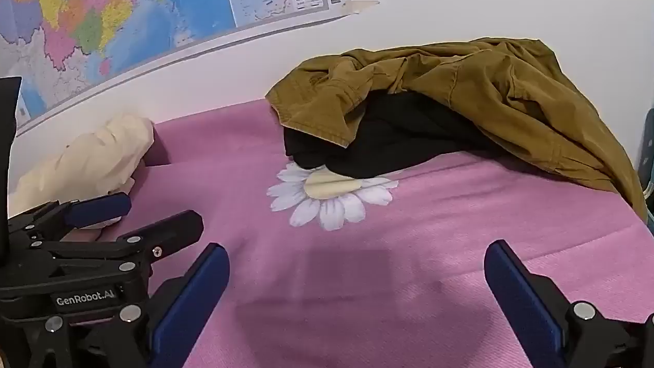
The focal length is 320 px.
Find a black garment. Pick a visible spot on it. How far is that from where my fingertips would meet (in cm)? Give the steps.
Where the fingertips would meet: at (355, 249), depth: about 12.9 cm
Black garment: at (406, 129), depth: about 32.5 cm
Ahead = object depth - fingertip depth = 32.5 - 12.9 = 19.6 cm
Right of the fingertips: about 5.4 cm
Down from the fingertips: about -6.9 cm
Distance = sqrt(ahead^2 + right^2 + down^2) = sqrt(19.6^2 + 5.4^2 + (-6.9)^2) = 21.5 cm
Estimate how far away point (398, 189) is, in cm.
30.2
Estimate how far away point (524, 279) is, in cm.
8.4
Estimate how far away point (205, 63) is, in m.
0.443
